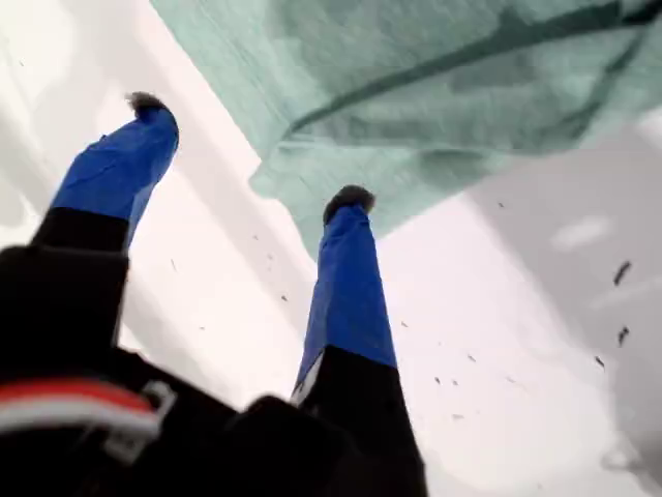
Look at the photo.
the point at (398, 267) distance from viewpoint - 278 mm
